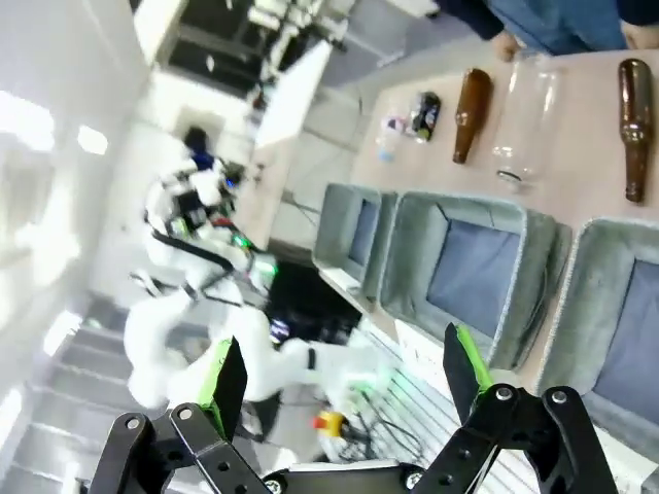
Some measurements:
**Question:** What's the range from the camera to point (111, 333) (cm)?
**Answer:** 482.9 centimetres, roughly.

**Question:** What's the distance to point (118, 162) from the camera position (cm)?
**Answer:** Maybe 459.4 centimetres.

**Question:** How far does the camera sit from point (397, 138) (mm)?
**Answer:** 913 millimetres from the camera.

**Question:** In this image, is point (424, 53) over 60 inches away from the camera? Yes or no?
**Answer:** yes

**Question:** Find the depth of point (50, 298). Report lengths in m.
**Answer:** 3.472 metres or so.

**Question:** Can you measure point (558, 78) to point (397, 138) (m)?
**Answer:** Around 0.468 metres.

